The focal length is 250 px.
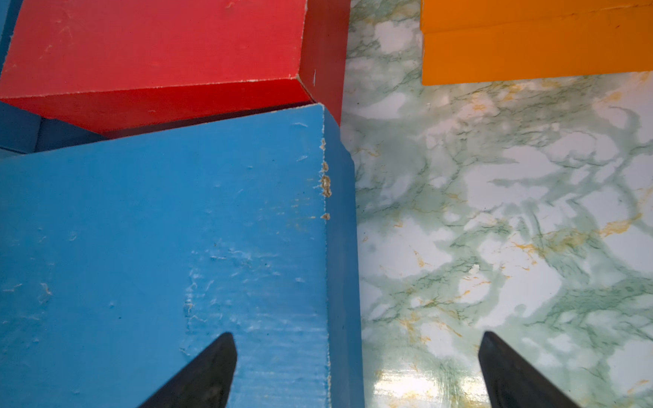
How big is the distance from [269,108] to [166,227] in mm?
120

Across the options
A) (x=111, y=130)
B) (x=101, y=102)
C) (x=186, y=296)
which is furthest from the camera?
(x=111, y=130)

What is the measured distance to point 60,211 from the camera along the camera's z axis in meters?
0.226

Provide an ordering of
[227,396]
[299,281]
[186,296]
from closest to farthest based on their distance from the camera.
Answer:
[227,396]
[299,281]
[186,296]

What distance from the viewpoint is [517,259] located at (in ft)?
0.719

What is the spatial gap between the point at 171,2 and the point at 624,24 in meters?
0.379

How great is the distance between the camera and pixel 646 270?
0.619 ft

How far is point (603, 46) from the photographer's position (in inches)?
7.71

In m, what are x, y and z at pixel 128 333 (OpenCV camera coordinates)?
(-0.135, 0.083, 0.187)

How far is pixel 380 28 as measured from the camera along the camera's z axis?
0.986ft

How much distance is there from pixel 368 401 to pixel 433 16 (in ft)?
1.060

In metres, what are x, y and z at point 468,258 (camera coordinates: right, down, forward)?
(0.139, 0.049, 0.232)

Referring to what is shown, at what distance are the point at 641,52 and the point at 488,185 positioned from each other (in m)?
0.166

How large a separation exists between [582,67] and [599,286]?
0.631ft

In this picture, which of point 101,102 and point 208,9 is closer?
point 208,9

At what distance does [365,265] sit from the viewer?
0.260 m

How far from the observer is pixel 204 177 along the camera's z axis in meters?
0.190

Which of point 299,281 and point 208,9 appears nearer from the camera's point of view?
point 299,281

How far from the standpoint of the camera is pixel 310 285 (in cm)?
15.5

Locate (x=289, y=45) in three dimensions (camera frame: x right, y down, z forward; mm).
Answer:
(-26, -111, 191)

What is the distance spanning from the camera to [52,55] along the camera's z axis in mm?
265

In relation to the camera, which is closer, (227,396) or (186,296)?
(227,396)

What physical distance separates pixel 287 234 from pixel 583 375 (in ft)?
0.887
